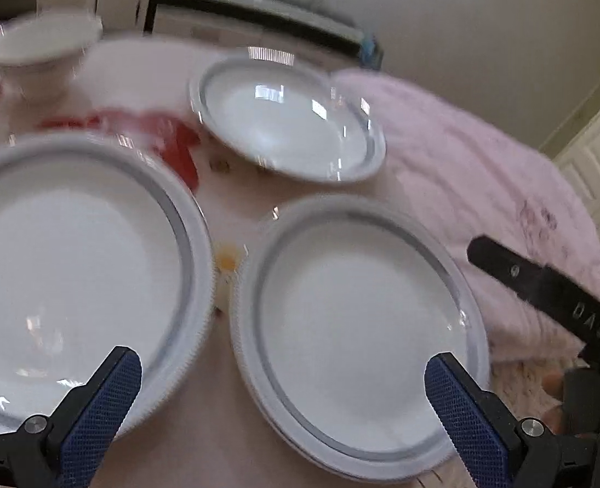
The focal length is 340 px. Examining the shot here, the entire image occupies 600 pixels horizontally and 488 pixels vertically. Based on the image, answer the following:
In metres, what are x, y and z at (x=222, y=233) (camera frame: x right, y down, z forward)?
(-0.051, -0.007, 0.226)

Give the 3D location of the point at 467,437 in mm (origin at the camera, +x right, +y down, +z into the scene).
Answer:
(45, 51, 75)

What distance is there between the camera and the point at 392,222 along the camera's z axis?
259mm

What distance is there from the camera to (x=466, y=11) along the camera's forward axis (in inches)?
72.00

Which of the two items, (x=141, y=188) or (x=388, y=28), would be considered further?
(x=388, y=28)

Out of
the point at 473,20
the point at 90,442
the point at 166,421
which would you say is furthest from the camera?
the point at 473,20

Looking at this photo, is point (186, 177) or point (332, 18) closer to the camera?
point (186, 177)

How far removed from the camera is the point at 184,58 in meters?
0.315

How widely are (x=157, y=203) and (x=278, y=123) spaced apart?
5.72 inches

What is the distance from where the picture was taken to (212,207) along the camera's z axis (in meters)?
0.233

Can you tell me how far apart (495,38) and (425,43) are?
1.919 ft

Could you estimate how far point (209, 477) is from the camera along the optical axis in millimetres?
142

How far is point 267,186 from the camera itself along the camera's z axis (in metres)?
0.263

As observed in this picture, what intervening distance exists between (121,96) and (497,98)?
3.090 metres

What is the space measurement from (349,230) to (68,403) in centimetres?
21.1

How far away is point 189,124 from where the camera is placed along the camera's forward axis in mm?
267

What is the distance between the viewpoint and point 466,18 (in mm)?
1880
